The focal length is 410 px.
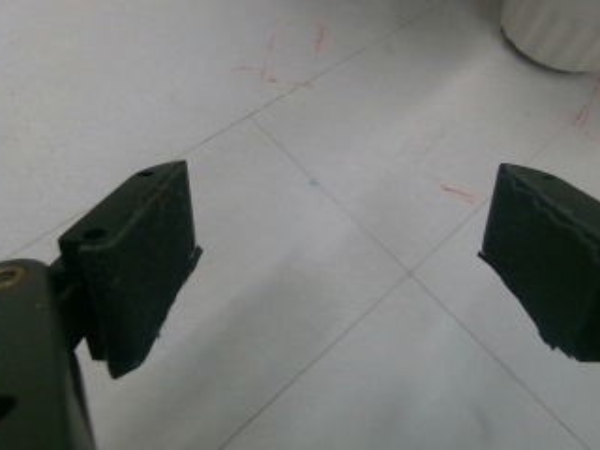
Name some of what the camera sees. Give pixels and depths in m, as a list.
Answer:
- small white cup (570,36): 0.174 m

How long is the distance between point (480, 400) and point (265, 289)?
0.077 metres

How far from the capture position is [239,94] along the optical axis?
179 mm

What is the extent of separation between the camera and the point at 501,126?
17.8cm

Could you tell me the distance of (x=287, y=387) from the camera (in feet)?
0.406

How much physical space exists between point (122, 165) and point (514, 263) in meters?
0.139

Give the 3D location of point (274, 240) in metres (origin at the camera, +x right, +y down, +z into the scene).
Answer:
(-0.009, 0.006, 0.147)

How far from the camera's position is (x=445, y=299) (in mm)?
139

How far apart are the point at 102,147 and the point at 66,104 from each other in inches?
1.14

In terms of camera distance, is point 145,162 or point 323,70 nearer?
point 145,162

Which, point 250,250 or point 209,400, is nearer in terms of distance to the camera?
point 209,400

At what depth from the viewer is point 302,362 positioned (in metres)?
0.127

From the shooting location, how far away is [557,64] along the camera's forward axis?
187mm

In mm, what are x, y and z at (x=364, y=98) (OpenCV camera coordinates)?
(29, -57, 182)

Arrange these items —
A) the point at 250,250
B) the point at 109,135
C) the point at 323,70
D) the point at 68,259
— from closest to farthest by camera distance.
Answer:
the point at 68,259
the point at 250,250
the point at 109,135
the point at 323,70

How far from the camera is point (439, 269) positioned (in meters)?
0.145

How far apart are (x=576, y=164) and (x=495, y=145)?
0.035 m

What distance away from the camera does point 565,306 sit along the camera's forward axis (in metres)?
0.075
